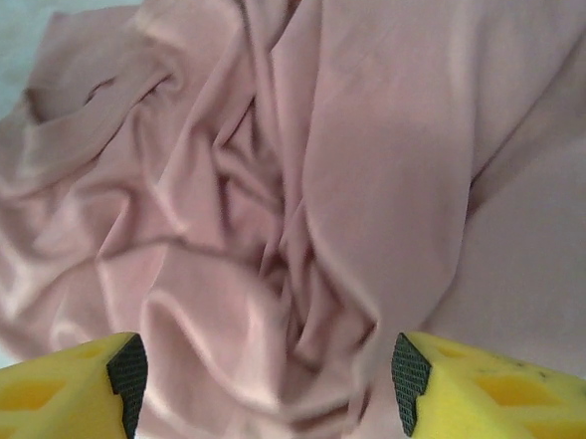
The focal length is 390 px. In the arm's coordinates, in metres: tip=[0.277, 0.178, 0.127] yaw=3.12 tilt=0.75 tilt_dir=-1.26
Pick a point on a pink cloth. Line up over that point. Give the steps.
Pink cloth: at (231, 175)
Going straight down, the gripper lands at: (321, 332)
Error right in the image ≈ -0.048 m
Error up in the image ≈ 0.078 m
Image right, in the arm's axes = (cos(yaw), sin(yaw)) = (cos(3.12), sin(3.12)) = (-1.000, 0.022)
Image up, in the arm's axes = (-sin(yaw), cos(yaw)) = (-0.022, -1.000)
Move = error right * image right + error up * image up = -0.048 * (-1.000, 0.022) + 0.078 * (-0.022, -1.000) = (0.046, -0.079) m
New position = tip + move = (0.277, 0.178) + (0.046, -0.079) = (0.323, 0.099) m
Length of the move = sqrt(0.046^2 + (-0.079)^2) = 0.091 m
Lined up already (within 0.02 m)? 0.091 >= 0.02, so no
